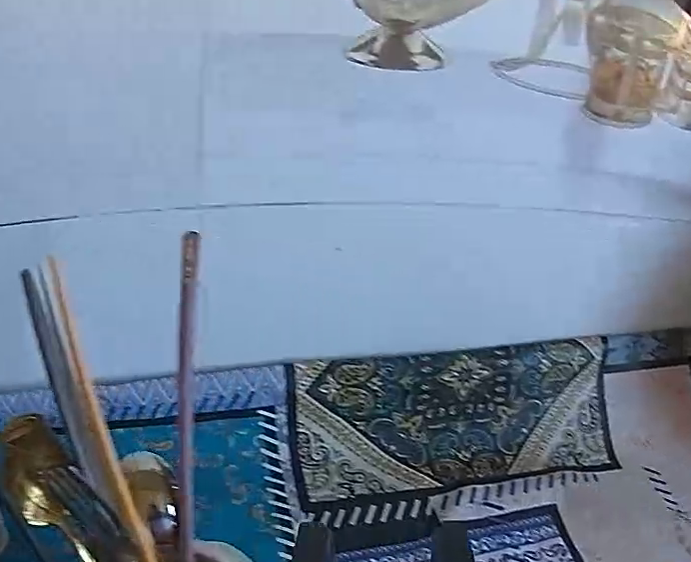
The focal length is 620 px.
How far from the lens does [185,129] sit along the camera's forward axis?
0.307 metres

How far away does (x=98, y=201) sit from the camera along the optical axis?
315mm

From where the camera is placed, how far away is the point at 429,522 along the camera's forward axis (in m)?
0.368

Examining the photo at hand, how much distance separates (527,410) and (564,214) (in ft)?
0.499

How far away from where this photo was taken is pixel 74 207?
12.33 inches

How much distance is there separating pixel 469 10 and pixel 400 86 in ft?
0.185

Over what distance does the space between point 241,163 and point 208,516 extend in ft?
0.701

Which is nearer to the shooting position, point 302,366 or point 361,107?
point 361,107

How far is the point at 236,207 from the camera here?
33.7 cm

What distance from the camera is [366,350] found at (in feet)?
1.349

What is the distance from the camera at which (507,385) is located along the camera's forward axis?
1.405ft

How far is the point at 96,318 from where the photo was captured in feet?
1.157

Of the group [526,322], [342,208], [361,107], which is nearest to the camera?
[361,107]

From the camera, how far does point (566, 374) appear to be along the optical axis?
0.440 metres

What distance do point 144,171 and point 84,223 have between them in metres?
0.045

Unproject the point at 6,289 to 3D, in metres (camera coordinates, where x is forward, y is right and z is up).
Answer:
(0.326, -0.201, 0.002)

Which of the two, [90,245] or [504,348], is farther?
[504,348]

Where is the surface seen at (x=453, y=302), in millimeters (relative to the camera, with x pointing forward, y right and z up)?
(406, 72, -14)

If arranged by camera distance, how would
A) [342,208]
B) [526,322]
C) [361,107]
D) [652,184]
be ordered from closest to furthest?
[361,107] < [342,208] < [652,184] < [526,322]

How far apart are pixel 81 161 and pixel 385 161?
16.6 cm

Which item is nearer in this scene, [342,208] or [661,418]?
[342,208]

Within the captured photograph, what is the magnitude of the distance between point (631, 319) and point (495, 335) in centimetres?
12.2

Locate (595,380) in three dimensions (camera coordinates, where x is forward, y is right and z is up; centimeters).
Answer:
(45.0, 19.7, -7.4)
